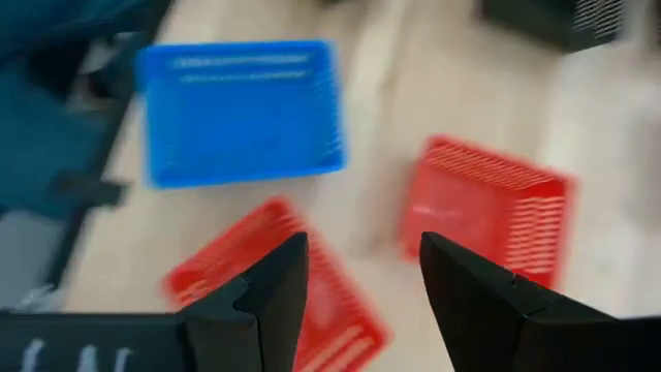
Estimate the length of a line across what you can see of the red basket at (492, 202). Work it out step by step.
Real size ≈ 14.4 cm
Opposite edges: (410, 194), (564, 225)
Size in pixels = √((564 − 410)² + (225 − 194)²) = 157 px
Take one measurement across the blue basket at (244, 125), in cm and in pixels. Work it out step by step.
Real size ≈ 15.2 cm
Opposite edges: (146, 118), (337, 100)
Size in pixels = √((337 − 146)² + (118 − 100)²) = 192 px
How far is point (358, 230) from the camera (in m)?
0.334
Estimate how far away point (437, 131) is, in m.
0.360
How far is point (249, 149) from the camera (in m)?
0.323
